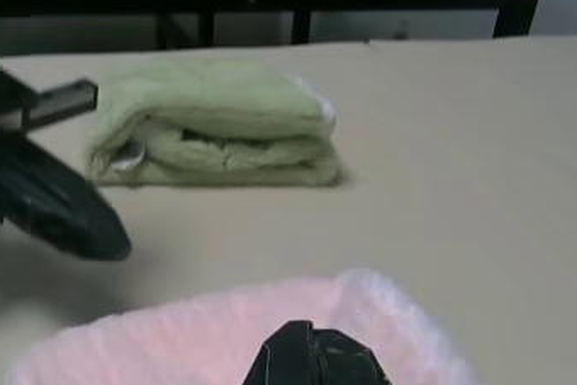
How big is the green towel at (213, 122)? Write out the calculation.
Actual size ≈ 15.4 cm
Opposite edges: (97, 122), (333, 122)
Size in pixels = 333 − 97 = 236 px
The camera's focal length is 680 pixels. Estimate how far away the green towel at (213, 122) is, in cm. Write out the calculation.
Depth = focal length × actual size ÷ size in pixels = 680 × 15.4 ÷ 236 = 44.4 cm
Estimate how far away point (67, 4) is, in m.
1.023
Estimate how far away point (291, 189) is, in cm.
45.2
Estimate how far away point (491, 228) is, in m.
0.424
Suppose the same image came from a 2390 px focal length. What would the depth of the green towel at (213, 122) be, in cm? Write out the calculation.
Depth = focal length × actual size ÷ size in pixels = 2390 × 15.4 ÷ 236 = 156.0 cm
